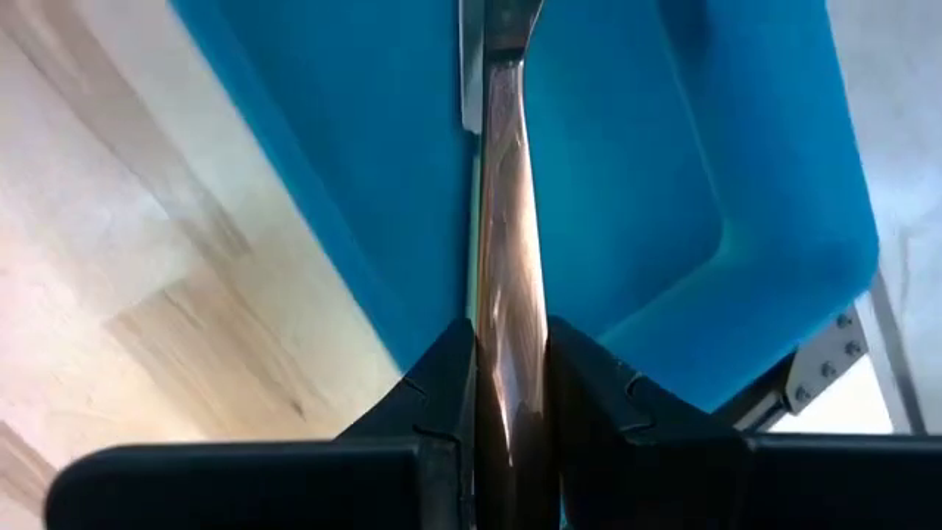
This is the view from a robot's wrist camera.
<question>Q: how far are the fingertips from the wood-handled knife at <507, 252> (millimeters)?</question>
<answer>About 25 mm from the wood-handled knife at <507, 252>.</answer>
